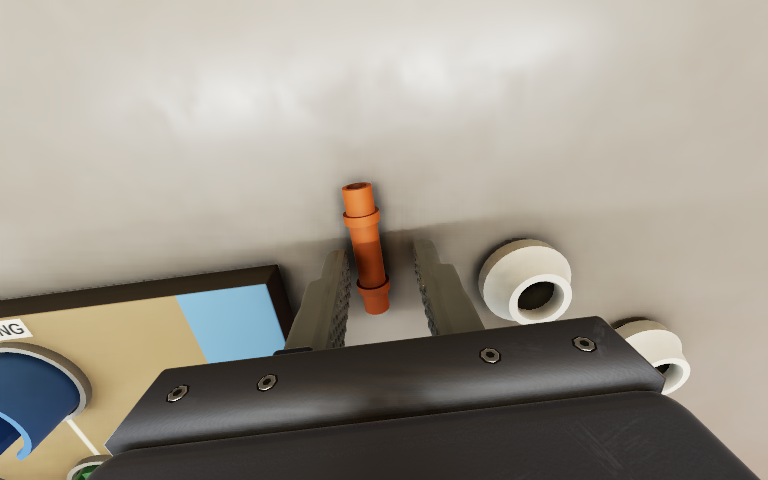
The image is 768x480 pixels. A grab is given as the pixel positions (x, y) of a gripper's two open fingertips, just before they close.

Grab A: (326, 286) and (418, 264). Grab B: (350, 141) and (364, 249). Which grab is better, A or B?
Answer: A

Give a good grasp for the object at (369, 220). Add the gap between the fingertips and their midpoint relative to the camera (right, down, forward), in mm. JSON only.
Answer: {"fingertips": [[335, 251], [400, 242]], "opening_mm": 37, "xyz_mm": [-9, 4, 171]}

